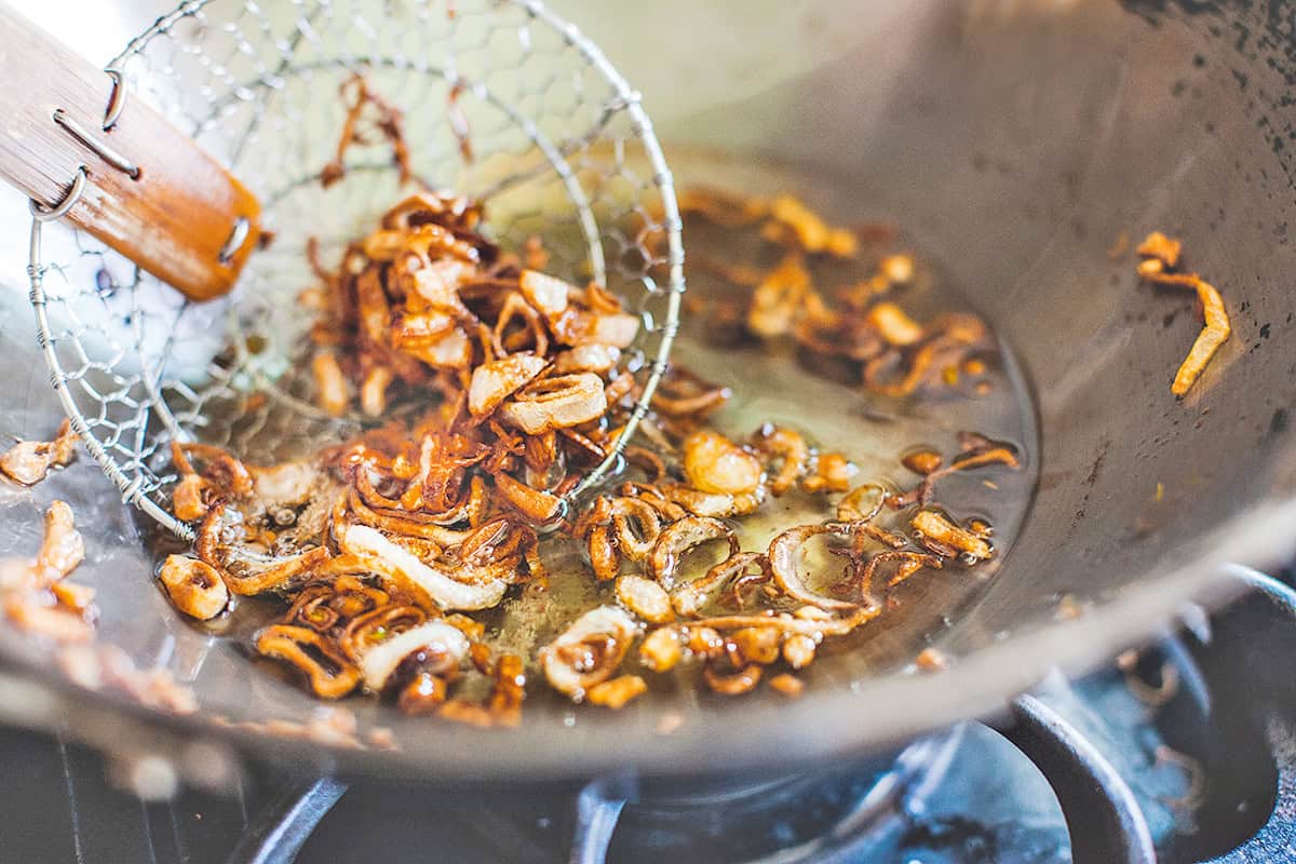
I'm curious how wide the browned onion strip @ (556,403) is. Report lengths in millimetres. Just about 10 millimetres.
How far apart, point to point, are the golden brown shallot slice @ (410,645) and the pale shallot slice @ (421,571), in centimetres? About 1.6 centimetres apart.
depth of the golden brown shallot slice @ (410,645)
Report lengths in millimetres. Around 227 millimetres.
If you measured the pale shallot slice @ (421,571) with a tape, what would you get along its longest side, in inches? Roughly 1.2 inches.
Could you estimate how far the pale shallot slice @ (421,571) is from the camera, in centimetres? 23.7 centimetres from the camera.
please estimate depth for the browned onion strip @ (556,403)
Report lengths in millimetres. The camera is 248 millimetres from the browned onion strip @ (556,403).
